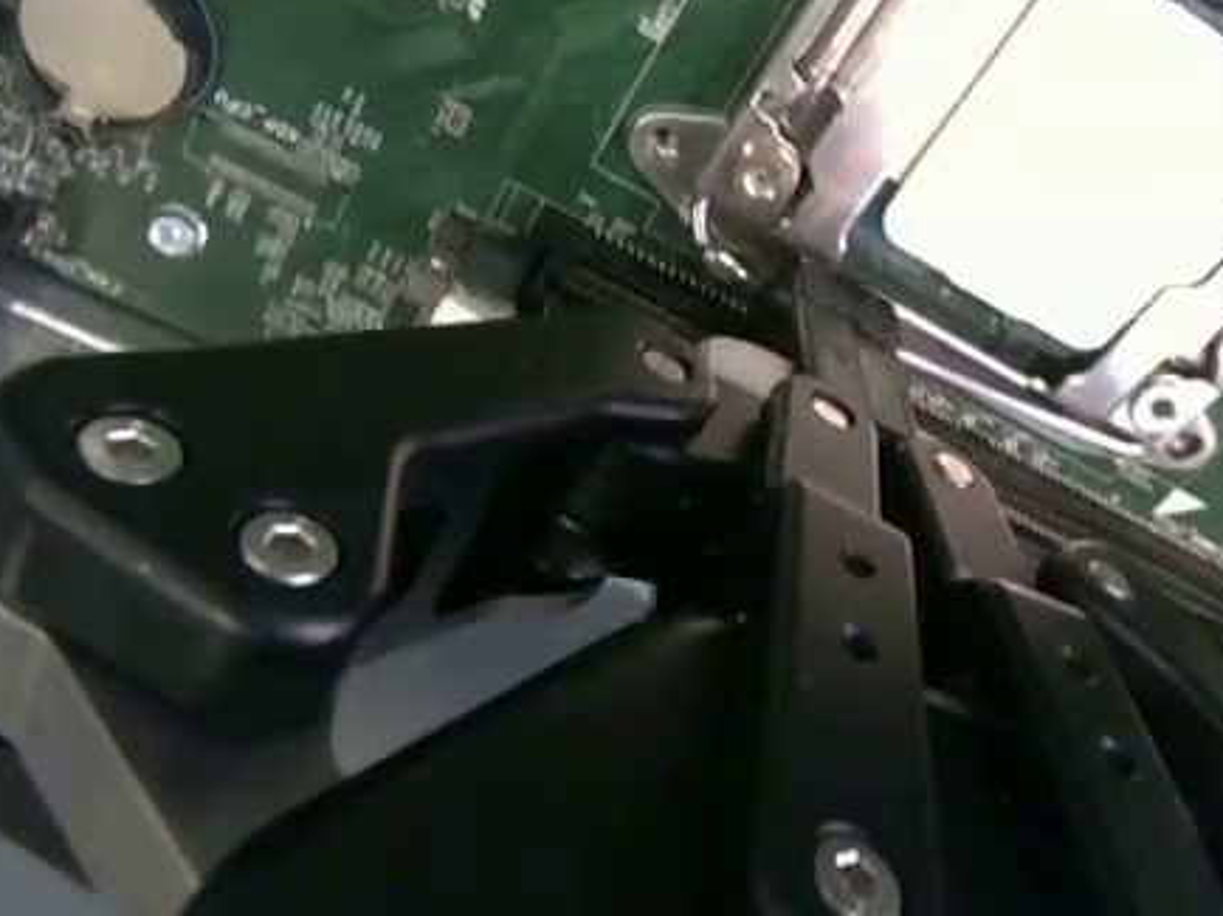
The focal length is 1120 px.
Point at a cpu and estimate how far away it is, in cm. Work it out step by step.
Pixel: (1100, 156)
Opposite edges: (1001, 312), (1197, 19)
Span in the image = √((1197 − 1001)² + (312 − 19)²) = 353 px
Actual span ≈ 4.4 cm
Distance = focal length × actual span ÷ span in the image = 1120 × 4.4 ÷ 353 = 14.0 cm
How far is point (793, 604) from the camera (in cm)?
8.6
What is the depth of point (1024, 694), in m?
0.090
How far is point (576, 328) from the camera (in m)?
0.113
